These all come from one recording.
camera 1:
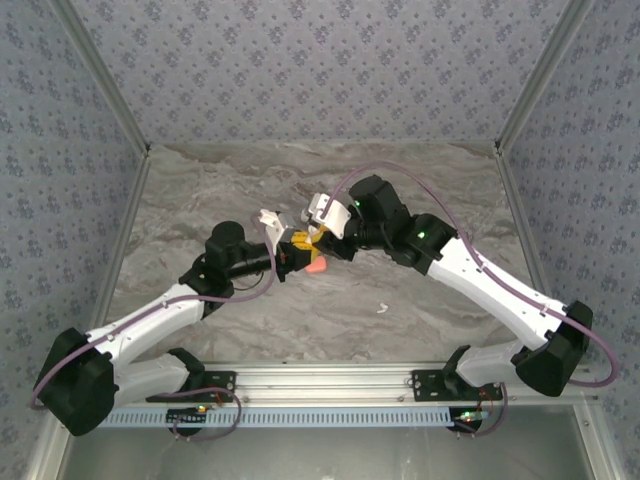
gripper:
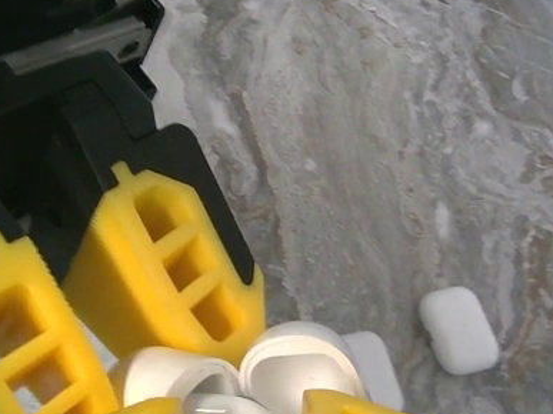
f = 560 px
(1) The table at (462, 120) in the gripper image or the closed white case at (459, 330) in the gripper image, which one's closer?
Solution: the closed white case
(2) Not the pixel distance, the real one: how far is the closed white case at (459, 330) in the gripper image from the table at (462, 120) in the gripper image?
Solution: about 20.4 cm
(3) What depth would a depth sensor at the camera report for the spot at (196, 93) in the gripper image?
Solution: about 46.1 cm
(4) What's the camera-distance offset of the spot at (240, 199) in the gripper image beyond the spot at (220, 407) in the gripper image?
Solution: about 32.6 cm
